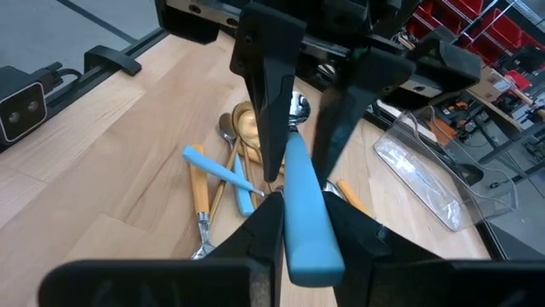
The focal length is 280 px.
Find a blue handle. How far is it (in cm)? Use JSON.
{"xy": [197, 159], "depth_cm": 28.9}
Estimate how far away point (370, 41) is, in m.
0.157
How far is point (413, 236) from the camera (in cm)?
44.4
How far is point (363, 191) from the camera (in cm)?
45.7
